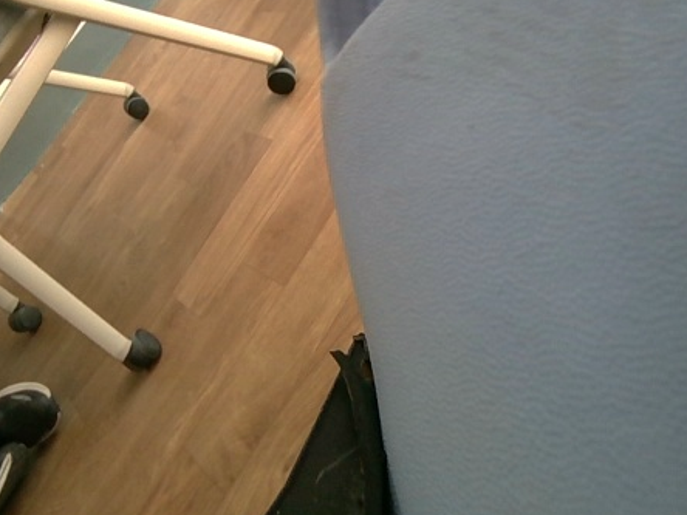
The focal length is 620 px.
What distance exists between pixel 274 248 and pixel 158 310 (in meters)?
0.217

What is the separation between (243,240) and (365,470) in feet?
2.770

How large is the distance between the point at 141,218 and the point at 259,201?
0.289 meters

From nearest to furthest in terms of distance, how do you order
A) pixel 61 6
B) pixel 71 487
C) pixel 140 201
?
pixel 61 6 < pixel 71 487 < pixel 140 201

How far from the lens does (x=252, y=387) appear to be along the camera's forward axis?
0.761m

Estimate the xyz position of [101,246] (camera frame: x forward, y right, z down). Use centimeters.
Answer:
(112.6, -44.5, -2.0)

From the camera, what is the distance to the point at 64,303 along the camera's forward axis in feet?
2.495

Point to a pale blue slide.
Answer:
(582, 231)

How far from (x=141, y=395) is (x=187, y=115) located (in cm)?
58.2

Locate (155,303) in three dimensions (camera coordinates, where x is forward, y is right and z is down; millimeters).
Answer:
(939, -286, 70)

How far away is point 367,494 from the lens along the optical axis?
66mm

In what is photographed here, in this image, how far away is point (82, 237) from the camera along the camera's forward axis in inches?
46.63

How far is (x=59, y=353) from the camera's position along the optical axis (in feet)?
3.377

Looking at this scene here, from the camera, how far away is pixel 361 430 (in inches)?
2.80

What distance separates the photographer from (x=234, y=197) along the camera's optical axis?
96.4 centimetres

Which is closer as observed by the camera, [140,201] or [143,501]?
[143,501]

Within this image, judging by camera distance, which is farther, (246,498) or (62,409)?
(62,409)

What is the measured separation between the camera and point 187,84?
127.1 cm
